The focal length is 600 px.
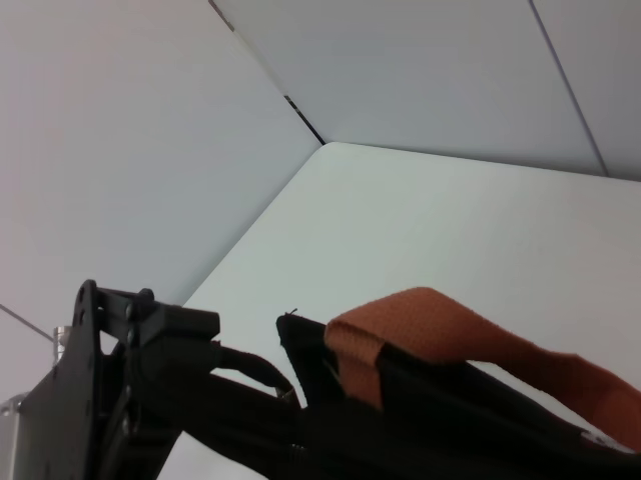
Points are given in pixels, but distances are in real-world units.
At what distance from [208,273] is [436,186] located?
321 millimetres

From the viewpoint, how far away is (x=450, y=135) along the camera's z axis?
593 mm

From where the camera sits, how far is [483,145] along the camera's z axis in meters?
0.571

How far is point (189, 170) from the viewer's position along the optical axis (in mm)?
721

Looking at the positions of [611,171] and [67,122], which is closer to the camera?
[611,171]

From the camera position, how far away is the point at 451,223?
1.816ft

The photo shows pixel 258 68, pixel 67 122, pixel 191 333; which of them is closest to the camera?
pixel 191 333

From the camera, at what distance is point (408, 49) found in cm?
51.8

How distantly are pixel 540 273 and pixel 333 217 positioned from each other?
271 millimetres

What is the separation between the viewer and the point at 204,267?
762 millimetres

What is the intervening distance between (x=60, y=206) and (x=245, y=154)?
8.72 inches

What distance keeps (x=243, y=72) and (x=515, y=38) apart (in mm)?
381

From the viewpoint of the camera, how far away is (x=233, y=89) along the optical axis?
0.727 m

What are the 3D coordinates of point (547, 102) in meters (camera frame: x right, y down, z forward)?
(0.167, -0.107, 0.466)

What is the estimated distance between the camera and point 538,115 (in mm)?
487

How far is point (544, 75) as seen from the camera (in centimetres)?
44.4

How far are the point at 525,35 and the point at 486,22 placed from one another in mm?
30

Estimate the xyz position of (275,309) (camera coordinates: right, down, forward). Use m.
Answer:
(-0.054, 0.070, 0.626)

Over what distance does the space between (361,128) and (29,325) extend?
0.429m

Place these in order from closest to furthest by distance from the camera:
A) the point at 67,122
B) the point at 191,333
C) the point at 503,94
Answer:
1. the point at 191,333
2. the point at 503,94
3. the point at 67,122

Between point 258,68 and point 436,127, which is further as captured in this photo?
point 258,68

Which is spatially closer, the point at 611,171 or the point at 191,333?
the point at 191,333

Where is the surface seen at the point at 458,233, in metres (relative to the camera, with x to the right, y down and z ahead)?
(0.116, -0.007, 0.540)
